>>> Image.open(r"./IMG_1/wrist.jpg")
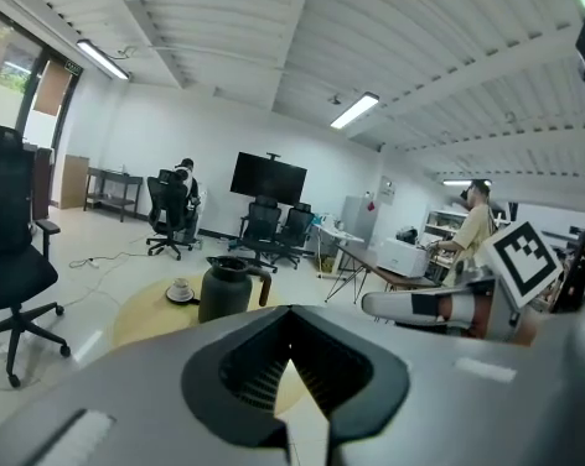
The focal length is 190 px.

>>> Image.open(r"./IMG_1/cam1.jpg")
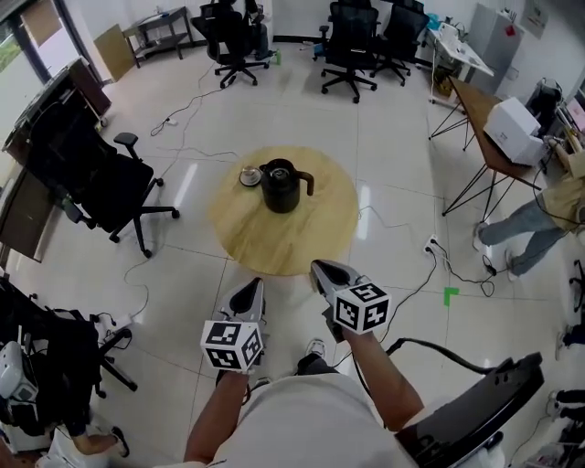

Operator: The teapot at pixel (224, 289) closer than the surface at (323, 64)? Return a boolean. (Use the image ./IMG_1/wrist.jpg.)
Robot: True
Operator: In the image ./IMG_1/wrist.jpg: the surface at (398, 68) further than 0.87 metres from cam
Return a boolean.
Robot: True
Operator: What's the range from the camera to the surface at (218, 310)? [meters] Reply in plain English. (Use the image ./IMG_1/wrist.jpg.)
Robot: I'd estimate 0.44 metres.
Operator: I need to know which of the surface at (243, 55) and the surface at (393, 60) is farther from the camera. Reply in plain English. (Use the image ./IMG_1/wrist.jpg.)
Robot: The surface at (243, 55) is farther.
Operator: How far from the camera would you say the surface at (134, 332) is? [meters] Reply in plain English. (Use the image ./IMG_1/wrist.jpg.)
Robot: 0.35 metres or so.
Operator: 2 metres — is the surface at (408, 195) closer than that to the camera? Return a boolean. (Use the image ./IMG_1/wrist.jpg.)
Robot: False
